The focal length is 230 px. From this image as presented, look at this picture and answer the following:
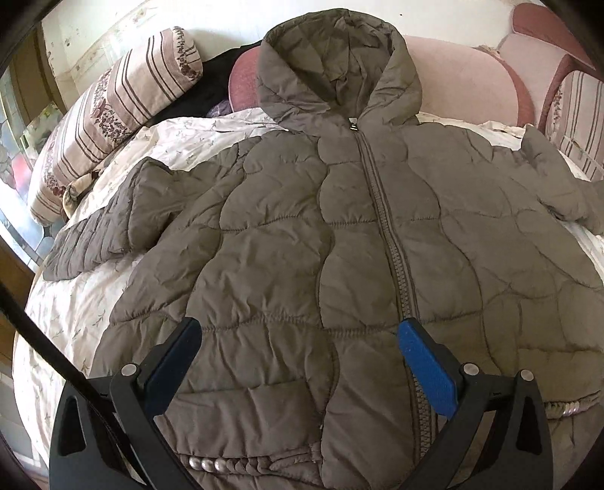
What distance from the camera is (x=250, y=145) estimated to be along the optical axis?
0.324 metres

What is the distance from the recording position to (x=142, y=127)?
43.9 centimetres

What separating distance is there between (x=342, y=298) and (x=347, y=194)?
0.113 meters

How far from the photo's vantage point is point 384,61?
30.2 centimetres

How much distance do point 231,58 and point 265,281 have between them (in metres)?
0.643

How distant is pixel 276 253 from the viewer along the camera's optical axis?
6.60 inches

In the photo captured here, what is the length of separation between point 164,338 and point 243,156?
26.3 centimetres

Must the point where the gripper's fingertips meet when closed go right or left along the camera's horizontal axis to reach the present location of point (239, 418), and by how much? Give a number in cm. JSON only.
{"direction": "left", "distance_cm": 3.2}

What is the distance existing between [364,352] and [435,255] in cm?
9.0

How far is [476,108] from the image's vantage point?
351 mm

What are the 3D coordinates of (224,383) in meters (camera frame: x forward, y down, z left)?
(0.115, 0.076, 0.044)

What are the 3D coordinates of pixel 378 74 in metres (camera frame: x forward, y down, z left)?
(0.322, -0.333, -0.147)

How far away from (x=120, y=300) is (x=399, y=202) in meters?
0.270

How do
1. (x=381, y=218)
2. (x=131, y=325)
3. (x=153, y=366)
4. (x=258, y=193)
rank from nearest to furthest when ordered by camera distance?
(x=153, y=366), (x=131, y=325), (x=381, y=218), (x=258, y=193)

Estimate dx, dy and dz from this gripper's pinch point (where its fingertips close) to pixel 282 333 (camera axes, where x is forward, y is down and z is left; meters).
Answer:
(-0.001, 0.013, 0.010)

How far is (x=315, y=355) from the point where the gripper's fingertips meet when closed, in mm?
26

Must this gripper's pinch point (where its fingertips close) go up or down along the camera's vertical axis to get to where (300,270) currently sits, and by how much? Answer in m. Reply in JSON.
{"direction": "up", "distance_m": 0.023}

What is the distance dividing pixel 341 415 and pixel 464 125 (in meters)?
0.554

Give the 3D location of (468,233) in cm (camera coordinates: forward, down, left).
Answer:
(15.5, -1.5, -13.9)

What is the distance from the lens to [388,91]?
0.303 meters

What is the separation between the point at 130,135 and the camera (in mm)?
437

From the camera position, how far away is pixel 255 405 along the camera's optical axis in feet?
0.341

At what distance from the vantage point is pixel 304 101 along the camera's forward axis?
1.060 ft

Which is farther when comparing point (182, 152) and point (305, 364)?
point (182, 152)

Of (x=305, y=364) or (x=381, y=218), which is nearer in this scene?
(x=305, y=364)

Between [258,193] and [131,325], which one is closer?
[131,325]

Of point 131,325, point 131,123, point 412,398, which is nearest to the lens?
point 412,398
